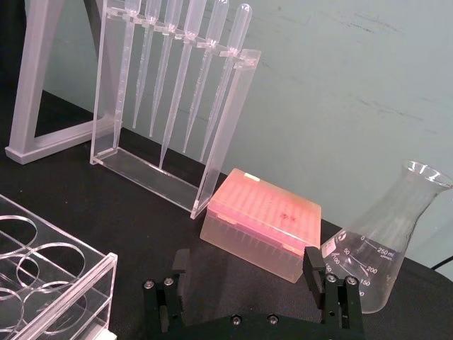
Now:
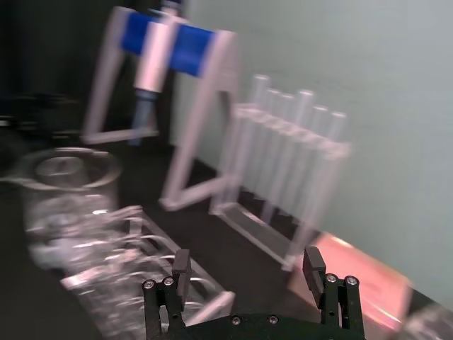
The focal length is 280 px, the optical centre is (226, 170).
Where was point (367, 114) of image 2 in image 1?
[260, 50]
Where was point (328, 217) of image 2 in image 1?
[226, 165]
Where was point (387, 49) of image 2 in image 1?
out of view
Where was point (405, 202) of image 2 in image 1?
[296, 141]
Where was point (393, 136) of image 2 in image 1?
[285, 73]
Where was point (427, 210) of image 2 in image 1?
[315, 146]
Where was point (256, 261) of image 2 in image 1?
[153, 213]
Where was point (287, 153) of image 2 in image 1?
[182, 68]
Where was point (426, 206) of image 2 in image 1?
[314, 143]
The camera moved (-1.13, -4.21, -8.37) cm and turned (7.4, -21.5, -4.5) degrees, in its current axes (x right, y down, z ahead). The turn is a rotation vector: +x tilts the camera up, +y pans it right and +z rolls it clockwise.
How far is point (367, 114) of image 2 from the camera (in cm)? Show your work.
In image 1: (260, 50)
Lens distortion: small
Corrected for the turn = (260, 50) rotated by (-7.4, 21.5, 4.5) degrees = (382, 86)
Parallax in y = 86 - 114 = -28 px
Pixels from centre = 86 - 170 = -84 px
Depth = (focal length * move down - pixels from centre * move ahead) / parallax = (280 * (-4.21) - (-84) * (-8.37)) / (-28) = (-1178.8 - 703.08) / (-28) = -1881.88 / (-28) = 67.2 cm
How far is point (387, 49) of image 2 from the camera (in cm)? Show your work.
In image 1: out of view, so can't triangulate
Depth by eye: about 60.1 cm
